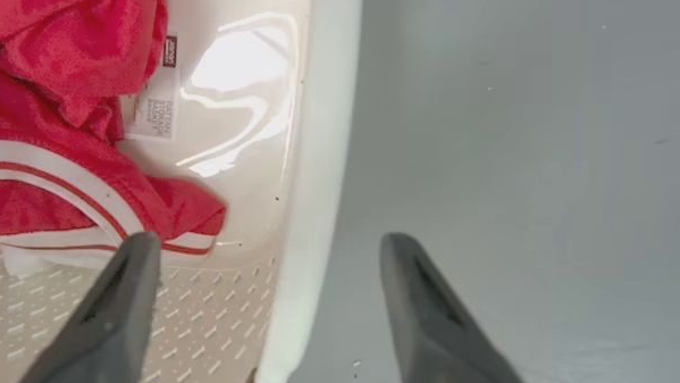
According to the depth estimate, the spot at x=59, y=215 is 27.4 cm from the camera.
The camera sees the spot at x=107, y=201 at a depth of 27.9 cm.
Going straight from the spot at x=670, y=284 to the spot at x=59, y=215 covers 30.9 cm.
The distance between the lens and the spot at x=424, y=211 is 31.2 cm.
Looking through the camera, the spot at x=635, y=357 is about 30.8 cm away.
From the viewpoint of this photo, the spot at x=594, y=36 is 29.7 cm away.
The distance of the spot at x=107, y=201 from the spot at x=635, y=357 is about 28.3 cm.
